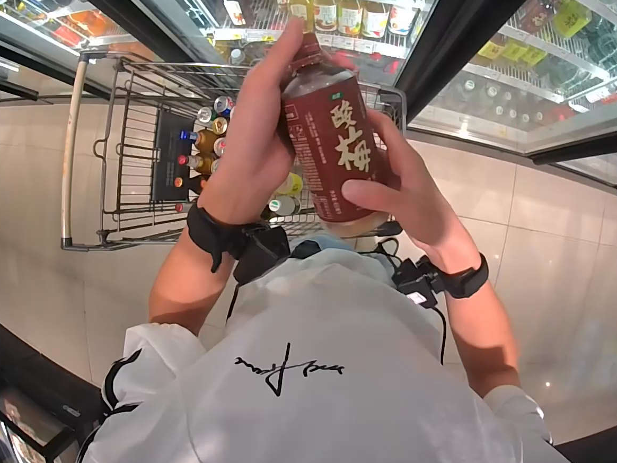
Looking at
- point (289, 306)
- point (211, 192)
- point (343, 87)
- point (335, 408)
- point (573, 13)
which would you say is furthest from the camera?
point (573, 13)

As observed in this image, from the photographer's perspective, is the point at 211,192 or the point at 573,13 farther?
the point at 573,13

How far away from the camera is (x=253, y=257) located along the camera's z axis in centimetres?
28.0

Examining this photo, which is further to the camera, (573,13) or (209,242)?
(573,13)

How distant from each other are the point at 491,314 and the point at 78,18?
146.3 cm

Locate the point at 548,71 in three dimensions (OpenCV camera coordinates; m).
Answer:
(0.805, -0.508, 0.762)

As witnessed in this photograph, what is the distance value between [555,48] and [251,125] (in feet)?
2.875

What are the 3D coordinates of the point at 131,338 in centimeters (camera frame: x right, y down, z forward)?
(-19.2, 12.1, 30.7)

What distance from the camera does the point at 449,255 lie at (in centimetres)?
29.1

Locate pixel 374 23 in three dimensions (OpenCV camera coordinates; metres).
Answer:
(0.193, -0.588, 0.777)

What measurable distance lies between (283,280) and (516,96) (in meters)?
1.206

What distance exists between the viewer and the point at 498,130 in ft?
3.459

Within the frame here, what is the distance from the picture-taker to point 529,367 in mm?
1506

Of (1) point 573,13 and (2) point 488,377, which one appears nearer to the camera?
(2) point 488,377

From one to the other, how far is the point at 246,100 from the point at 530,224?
1655 millimetres

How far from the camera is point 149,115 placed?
2.521ft

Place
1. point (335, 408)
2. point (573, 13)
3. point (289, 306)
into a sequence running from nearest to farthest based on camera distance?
point (335, 408), point (289, 306), point (573, 13)

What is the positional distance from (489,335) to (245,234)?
0.300 m

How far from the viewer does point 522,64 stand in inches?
31.30

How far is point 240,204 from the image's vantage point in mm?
267

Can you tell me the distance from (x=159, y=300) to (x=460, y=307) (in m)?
0.336

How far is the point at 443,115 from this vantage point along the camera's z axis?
3.429ft

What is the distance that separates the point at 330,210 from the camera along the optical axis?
0.889 feet
